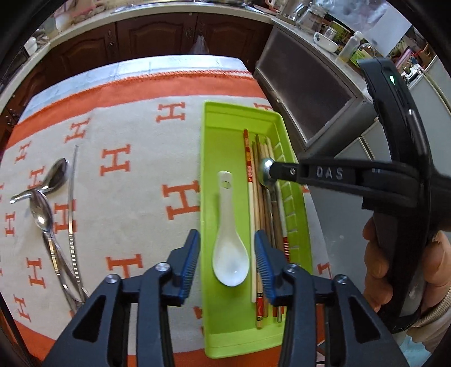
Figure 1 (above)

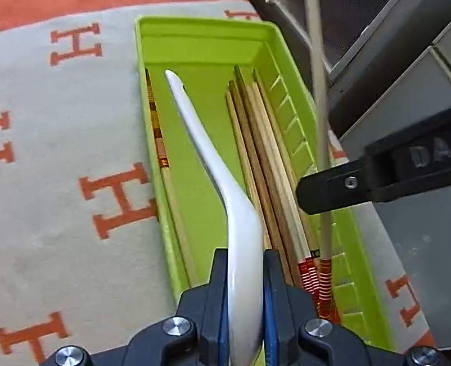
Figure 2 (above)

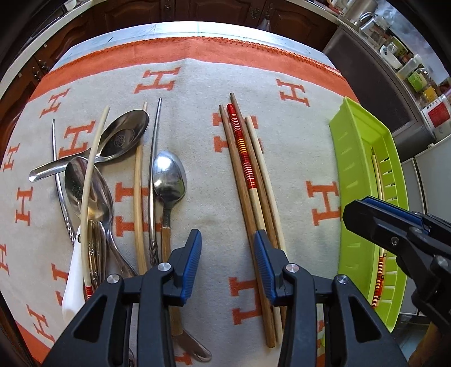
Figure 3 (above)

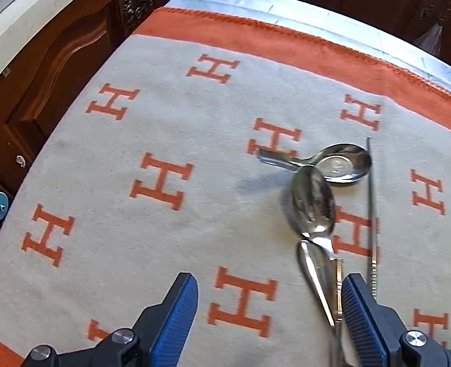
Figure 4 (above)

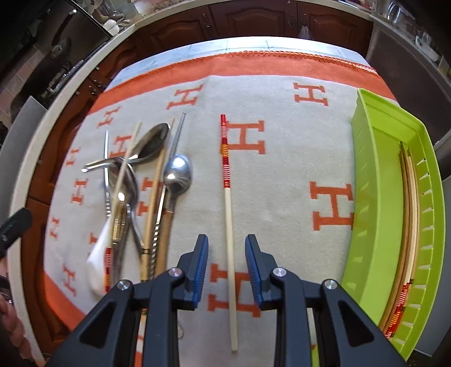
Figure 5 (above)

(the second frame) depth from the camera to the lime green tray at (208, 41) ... 0.27 m
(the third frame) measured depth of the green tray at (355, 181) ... 0.14 m
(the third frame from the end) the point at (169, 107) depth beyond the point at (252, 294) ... 0.03 m
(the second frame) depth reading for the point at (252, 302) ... 0.09 m
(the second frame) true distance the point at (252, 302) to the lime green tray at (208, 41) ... 0.23 m
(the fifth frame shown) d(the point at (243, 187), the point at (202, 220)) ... 0.05 m
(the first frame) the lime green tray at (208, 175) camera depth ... 0.22 m
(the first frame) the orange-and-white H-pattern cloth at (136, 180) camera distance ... 0.20 m
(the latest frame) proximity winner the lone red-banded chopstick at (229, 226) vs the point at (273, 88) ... the lone red-banded chopstick at (229, 226)
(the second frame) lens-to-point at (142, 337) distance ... 0.08 m
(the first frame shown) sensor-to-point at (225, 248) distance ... 0.18 m
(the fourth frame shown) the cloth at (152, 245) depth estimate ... 0.22 m
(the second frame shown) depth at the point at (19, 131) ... 0.22 m
